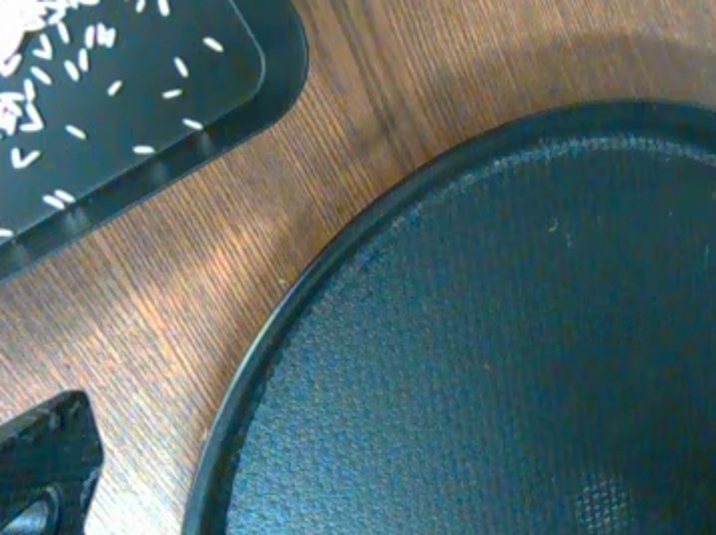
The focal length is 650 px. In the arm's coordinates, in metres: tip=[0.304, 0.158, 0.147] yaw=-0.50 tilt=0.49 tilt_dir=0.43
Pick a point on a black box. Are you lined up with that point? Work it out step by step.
Black box: pixel (179, 95)
Where the gripper would land: (290, 254)
Error right in the image: about -0.038 m
Error up in the image: about 0.058 m
Image right, in the arm's axes = (cos(yaw), sin(yaw)) = (cos(-0.50), sin(-0.50)) = (0.878, -0.479)
Image up, in the arm's axes = (-sin(yaw), cos(yaw)) = (0.479, 0.878)
Move = error right * image right + error up * image up = -0.038 * (0.878, -0.479) + 0.058 * (0.479, 0.878) = (-0.006, 0.069) m
Target = tip + move = (0.304, 0.158) + (-0.006, 0.069) = (0.298, 0.227) m
Distance to move = sqrt((-0.006)^2 + 0.069^2) = 0.069 m
Lined up (within 0.02 m)? 0.069 >= 0.02, so no
